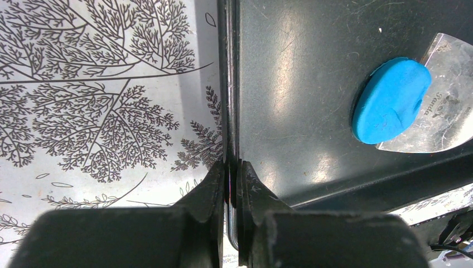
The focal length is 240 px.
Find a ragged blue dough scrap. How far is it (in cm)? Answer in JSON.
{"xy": [388, 106], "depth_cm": 16.9}
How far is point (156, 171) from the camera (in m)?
0.139
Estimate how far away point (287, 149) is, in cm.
16.6
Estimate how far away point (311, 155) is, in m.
0.178
